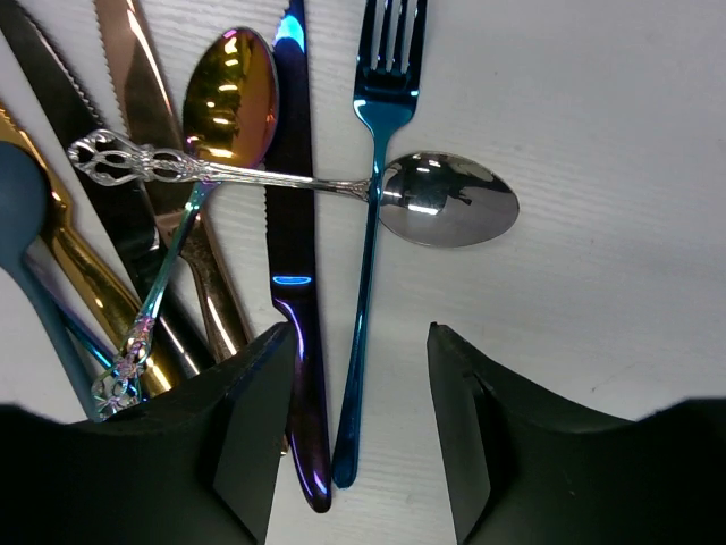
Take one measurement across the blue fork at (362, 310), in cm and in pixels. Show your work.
True span: about 18.2 cm
Edge pixels: (343, 488), (390, 55)
Apparent span = sqrt((390 - 343)^2 + (488 - 55)^2) = 436 px
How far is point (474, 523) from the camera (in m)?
0.085
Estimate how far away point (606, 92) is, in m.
0.164
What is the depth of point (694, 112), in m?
0.166
